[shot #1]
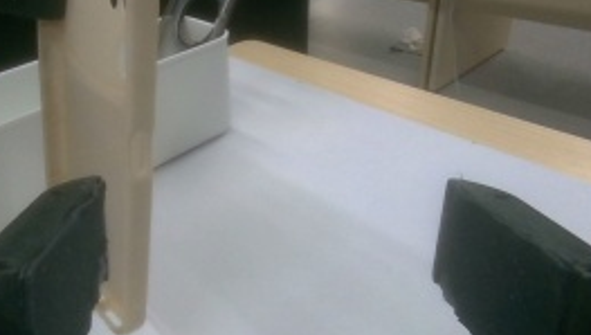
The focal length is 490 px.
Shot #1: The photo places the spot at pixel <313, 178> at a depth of 15.8 in.
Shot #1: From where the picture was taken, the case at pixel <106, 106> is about 7.5 in away.
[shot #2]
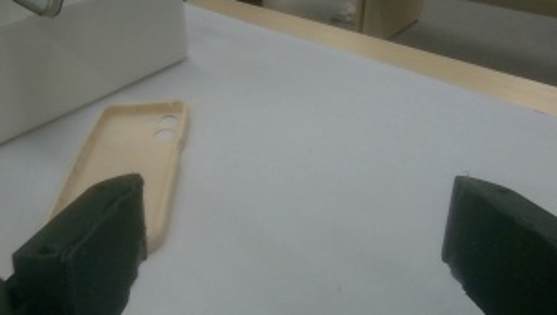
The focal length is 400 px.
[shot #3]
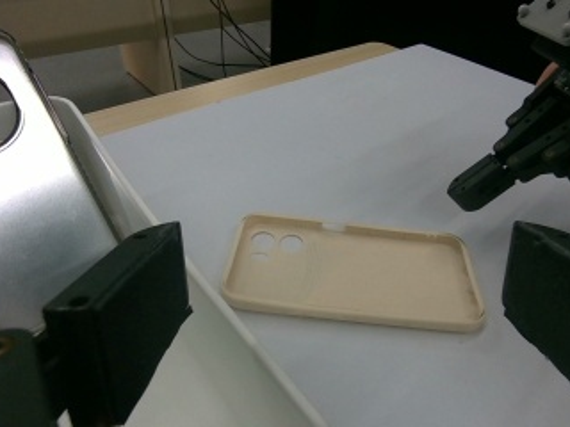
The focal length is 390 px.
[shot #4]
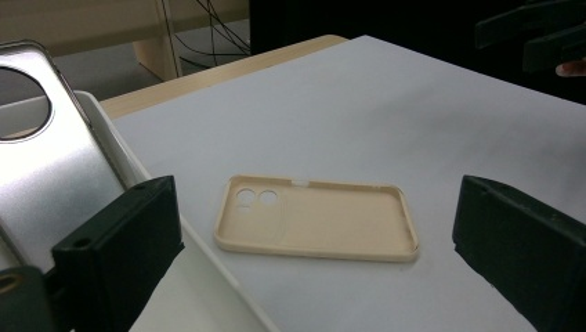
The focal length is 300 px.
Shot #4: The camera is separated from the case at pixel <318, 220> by 10.5 in.
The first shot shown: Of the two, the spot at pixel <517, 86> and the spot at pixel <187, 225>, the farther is the spot at pixel <517, 86>.
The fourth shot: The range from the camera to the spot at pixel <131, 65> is 80.8 in.
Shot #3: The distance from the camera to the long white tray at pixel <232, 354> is 5.8 in.
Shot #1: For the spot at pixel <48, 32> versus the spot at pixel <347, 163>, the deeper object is the spot at pixel <347, 163>.
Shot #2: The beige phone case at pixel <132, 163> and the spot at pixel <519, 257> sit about 11.3 in from each other.
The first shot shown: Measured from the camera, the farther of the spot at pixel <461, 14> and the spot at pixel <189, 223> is the spot at pixel <461, 14>.
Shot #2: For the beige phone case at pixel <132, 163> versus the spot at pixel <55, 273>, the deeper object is the beige phone case at pixel <132, 163>.
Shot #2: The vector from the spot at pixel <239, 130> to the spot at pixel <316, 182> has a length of 3.6 in.
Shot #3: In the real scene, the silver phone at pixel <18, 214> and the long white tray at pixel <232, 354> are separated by 6.5 in, point to point.
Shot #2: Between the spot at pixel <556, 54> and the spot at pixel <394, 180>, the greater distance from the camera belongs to the spot at pixel <556, 54>.
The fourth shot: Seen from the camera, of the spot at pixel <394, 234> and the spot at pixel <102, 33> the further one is the spot at pixel <102, 33>.
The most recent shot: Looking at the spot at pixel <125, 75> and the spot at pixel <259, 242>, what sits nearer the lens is the spot at pixel <259, 242>.
